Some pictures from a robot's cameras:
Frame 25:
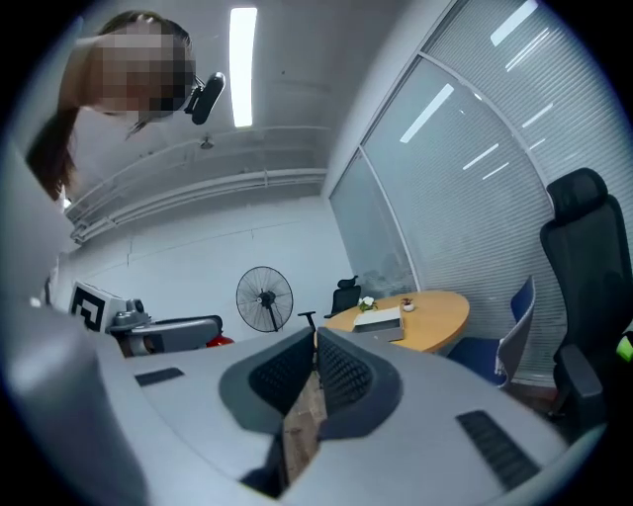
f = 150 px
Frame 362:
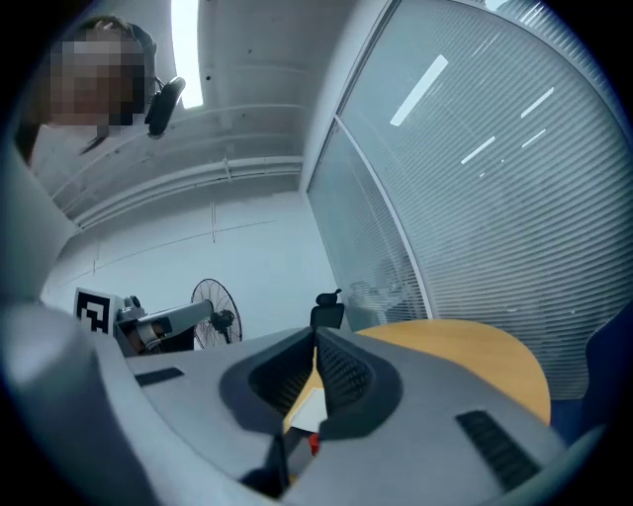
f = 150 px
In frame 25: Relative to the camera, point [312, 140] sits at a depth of 8 feet.
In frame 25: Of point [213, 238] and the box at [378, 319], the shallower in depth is the box at [378, 319].
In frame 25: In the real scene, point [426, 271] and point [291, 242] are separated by 6 feet, point to point.
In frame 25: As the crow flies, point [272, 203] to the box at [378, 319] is 8 feet.
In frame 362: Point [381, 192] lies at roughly 3 feet from the camera.
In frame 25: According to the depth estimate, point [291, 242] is 8 feet from the camera.
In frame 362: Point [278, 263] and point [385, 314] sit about 4 feet from each other.
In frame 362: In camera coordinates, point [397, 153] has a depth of 2 feet.
